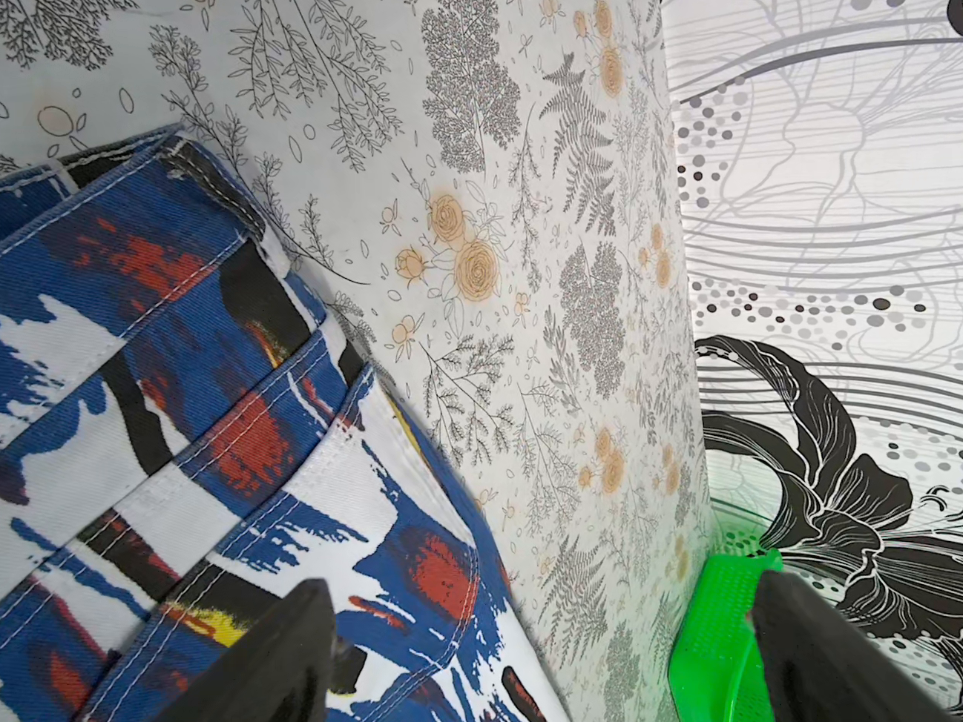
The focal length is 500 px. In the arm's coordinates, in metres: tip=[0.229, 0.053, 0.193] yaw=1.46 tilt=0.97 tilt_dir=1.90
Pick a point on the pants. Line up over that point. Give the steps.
Pants: at (128, 405)
Where the gripper would land: (209, 427)
Offset right in the image ~ -0.023 m
Offset up in the image ~ 0.013 m
Image right, in the arm's axes = (cos(yaw), sin(yaw)) = (cos(1.46), sin(1.46)) = (0.111, 0.994)
Image up, in the arm's axes = (-sin(yaw), cos(yaw)) = (-0.994, 0.111)
Move = offset right * image right + offset up * image up = -0.023 * (0.111, 0.994) + 0.013 * (-0.994, 0.111) = (-0.015, -0.021) m
Goal = tip + move = (0.229, 0.053) + (-0.015, -0.021) = (0.214, 0.032) m
Distance to move = sqrt((-0.015)**2 + (-0.021)**2) = 0.026 m
Lined up before moving (within 0.02 m)? 0.026 >= 0.02, so no
